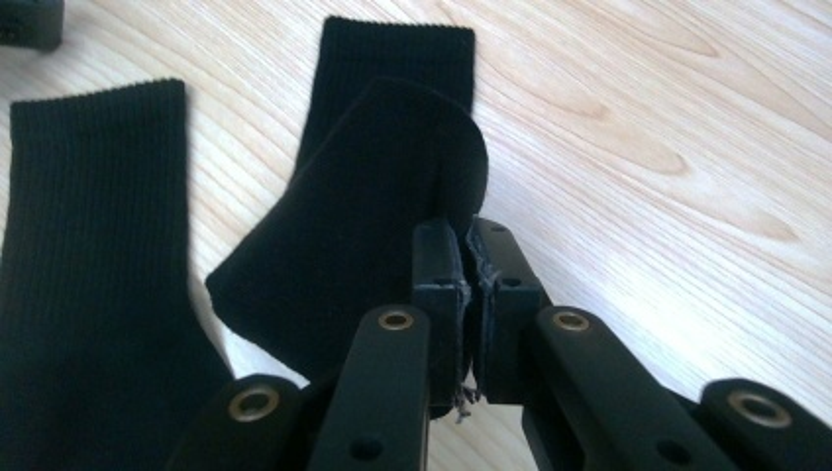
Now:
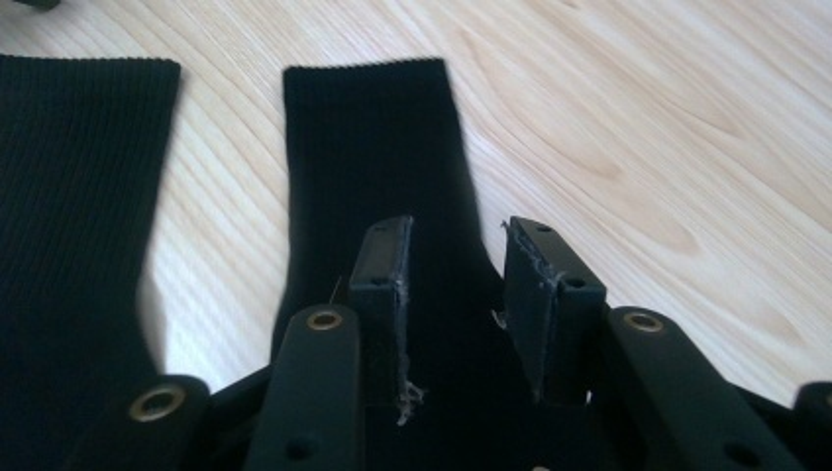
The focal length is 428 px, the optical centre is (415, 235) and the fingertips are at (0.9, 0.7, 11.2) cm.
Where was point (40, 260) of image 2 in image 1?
[100, 277]
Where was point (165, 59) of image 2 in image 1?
[169, 79]
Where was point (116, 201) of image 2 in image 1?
[153, 215]
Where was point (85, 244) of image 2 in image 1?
[134, 257]
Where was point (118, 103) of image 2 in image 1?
[136, 126]
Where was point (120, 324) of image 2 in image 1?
[180, 322]
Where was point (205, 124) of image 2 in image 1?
[216, 132]
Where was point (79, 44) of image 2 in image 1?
[87, 78]
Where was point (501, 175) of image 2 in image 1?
[495, 132]
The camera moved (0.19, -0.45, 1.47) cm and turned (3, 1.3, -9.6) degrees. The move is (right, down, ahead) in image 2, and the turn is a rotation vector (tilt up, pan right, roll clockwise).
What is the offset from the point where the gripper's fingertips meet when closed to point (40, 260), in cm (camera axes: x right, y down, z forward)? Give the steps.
In image 1: (100, 277)
Lens distortion: small
Without the rotation = (100, 277) rotated by (-3, -1.3, 9.6) degrees = (79, 245)
Disparity in x = 79 − 40 = 39 px
Pixels from centre = 79 − 415 = -336 px
Depth = (focal length × move right − pixels from centre × move ahead) ÷ disparity = (428 × 0.19 − (-336) × 1.47) ÷ 39 = (81.32 − (-493.92)) ÷ 39 = 575.24 ÷ 39 = 14.7 cm
Right of the camera = (x − centre x) × depth ÷ focal length = (40 − 415) × 14.7 ÷ 428 = -12.9 cm
Down from the camera = (y − centre y) × depth ÷ focal length = (260 − 235) × 14.7 ÷ 428 = 0.9 cm
From the fingertips = (right, down, depth) − fingertips = (-12.9, 0.9, 14.7) − (0.9, 0.7, 11.2) = (-13.8, 0.2, 3.5) cm
Between the fingers? no
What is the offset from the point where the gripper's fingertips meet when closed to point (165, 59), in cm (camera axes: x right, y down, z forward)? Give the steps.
In image 1: (169, 79)
Lens distortion: small
Without the rotation = (169, 79) rotated by (-3, -1.3, 9.6) degrees = (189, 63)
Disparity in x = 189 − 165 = 24 px
Pixels from centre = 189 − 415 = -226 px
Depth = (focal length × move right − pixels from centre × move ahead) ÷ disparity = (428 × 0.19 − (-226) × 1.47) ÷ 24 = (81.32 − (-332.22)) ÷ 24 = 413.54 ÷ 24 = 17.2 cm
Right of the camera = (x − centre x) × depth ÷ focal length = (165 − 415) × 17.2 ÷ 428 = -10.0 cm
Down from the camera = (y − centre y) × depth ÷ focal length = (59 − 235) × 17.2 ÷ 428 = -7.1 cm
From the fingertips = (right, down, depth) − fingertips = (-10.0, -7.1, 17.2) − (0.9, 0.7, 11.2) = (-10.9, -7.8, 6.0) cm
Between the fingers? no
